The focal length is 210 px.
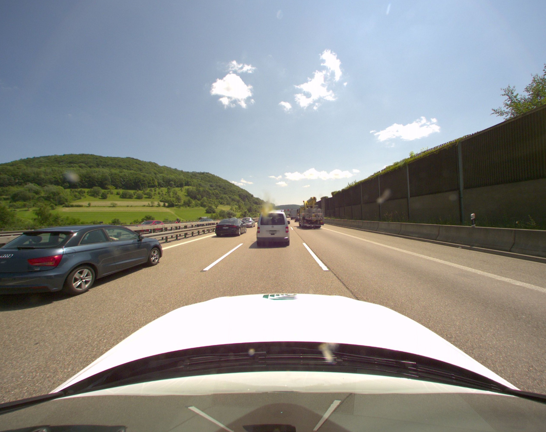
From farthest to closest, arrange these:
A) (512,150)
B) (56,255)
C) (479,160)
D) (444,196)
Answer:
1. (444,196)
2. (479,160)
3. (512,150)
4. (56,255)

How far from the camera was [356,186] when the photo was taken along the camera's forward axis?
28.4 m

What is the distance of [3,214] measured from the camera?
4647 cm

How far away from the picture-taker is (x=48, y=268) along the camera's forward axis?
12.6 ft

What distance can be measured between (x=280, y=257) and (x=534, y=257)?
8.12 m

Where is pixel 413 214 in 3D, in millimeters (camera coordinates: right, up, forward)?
(11011, 121, 16107)

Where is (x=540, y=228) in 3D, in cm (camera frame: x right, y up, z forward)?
(1031, -49, 785)

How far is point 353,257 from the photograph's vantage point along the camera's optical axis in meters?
7.56

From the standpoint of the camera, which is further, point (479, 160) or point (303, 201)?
point (303, 201)

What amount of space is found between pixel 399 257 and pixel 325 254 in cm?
257

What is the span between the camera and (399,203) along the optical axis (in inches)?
710

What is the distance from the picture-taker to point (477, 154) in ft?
34.7

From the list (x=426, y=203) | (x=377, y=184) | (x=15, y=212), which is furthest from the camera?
(x=15, y=212)

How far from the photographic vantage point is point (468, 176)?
11.1 meters

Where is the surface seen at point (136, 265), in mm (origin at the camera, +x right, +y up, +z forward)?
(-3966, -1418, 6167)

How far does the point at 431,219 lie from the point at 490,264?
8.88 meters

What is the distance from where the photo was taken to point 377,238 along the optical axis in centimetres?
1370

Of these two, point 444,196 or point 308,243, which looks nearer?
point 308,243

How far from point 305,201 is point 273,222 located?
20453mm

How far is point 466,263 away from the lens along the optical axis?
6.27m

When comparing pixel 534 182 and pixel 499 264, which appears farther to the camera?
pixel 534 182

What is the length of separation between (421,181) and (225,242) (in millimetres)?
14531

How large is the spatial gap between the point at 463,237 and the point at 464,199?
3.41 meters
